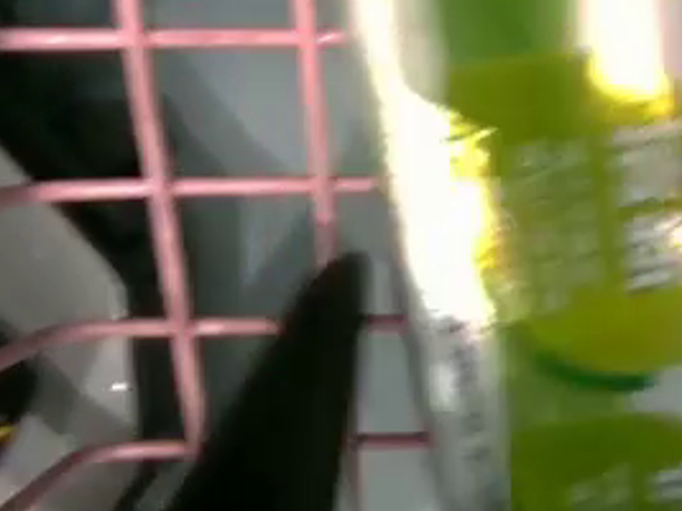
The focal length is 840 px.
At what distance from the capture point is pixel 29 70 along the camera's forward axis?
691mm

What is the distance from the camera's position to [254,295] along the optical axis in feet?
2.51

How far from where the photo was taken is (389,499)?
2.477 ft

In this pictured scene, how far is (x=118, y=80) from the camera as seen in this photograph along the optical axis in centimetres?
76.9

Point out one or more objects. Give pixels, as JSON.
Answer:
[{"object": "box", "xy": [593, 192]}]
